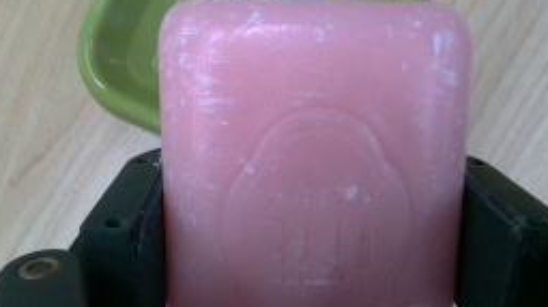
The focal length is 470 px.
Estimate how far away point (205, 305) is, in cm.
7.7
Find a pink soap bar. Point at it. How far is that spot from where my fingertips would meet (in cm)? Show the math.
Where the fingertips would meet: at (295, 207), depth ≈ 11.4 cm
Pink soap bar: at (314, 86), depth ≈ 7.0 cm
Ahead = object depth - fingertip depth = 7.0 - 11.4 = -4.4 cm
Right of the fingertips ≈ -0.1 cm
Down from the fingertips ≈ -2.1 cm
Straight-line distance = √(ahead² + right² + down²) = √((-4.4)² + (-0.1)² + (-2.1)²) = 4.9 cm
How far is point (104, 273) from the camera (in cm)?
7.0
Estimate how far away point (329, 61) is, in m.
0.069
